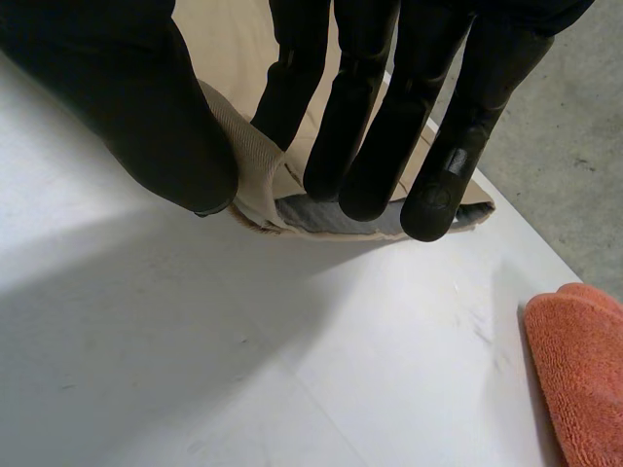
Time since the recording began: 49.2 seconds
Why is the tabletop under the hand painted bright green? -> The tabletop isn't green; it is white.
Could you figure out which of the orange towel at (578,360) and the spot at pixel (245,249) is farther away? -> The orange towel at (578,360) is further away.
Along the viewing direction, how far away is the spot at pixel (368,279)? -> 0.237 m or so.
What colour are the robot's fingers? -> Black
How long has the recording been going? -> 49.2 seconds
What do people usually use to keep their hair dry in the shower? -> A shower cap
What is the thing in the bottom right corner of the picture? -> It is a folded orange towel.
